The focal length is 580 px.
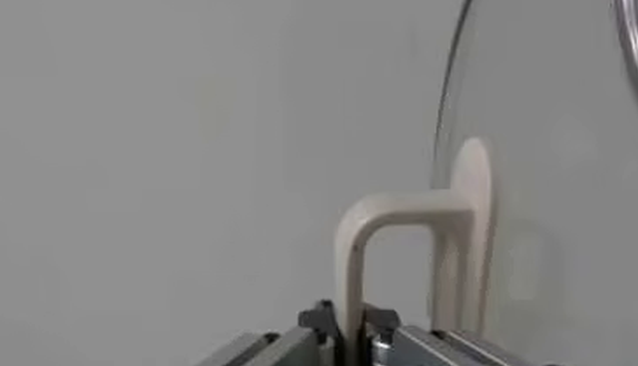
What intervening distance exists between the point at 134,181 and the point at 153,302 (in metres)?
0.126

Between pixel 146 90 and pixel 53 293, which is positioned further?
pixel 53 293

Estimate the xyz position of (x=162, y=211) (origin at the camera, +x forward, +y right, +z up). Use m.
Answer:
(0.560, -0.153, -0.027)

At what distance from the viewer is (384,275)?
549mm

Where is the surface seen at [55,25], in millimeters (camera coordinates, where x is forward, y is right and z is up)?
(530, -245, 146)

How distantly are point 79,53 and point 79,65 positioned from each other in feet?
0.037

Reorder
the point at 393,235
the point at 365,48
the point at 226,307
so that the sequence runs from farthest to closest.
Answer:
1. the point at 226,307
2. the point at 393,235
3. the point at 365,48

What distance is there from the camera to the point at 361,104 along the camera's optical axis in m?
0.514

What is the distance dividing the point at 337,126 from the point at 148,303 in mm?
266

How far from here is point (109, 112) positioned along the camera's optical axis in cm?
54.4

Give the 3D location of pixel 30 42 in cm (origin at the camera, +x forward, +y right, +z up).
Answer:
(53.7, -27.2, 13.2)

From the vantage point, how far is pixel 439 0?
0.487 m

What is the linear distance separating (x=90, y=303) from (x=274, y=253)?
20.6cm

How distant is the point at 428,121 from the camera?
0.511m

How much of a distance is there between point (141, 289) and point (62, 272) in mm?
86

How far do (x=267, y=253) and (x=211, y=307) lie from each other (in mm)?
84

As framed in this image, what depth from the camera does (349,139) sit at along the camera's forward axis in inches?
20.56

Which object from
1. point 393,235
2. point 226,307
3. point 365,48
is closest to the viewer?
point 365,48

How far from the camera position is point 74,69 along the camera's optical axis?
53.8 centimetres

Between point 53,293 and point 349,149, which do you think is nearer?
point 349,149

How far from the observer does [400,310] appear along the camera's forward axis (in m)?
0.556

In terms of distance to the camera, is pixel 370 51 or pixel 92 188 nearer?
pixel 370 51

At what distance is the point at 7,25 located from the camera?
1.757 feet
